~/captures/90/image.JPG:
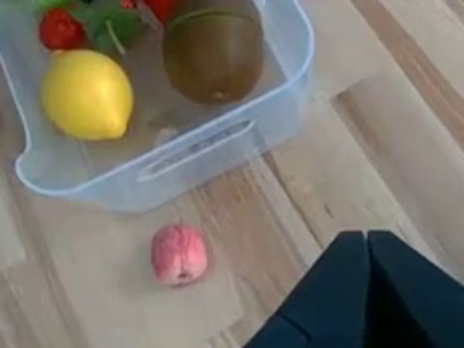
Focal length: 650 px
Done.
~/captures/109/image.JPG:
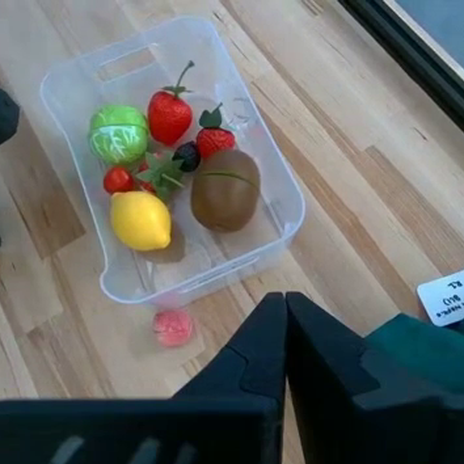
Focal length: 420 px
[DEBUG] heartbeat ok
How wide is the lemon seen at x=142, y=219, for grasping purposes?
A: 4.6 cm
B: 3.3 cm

A

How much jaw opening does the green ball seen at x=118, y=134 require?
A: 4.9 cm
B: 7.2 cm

A

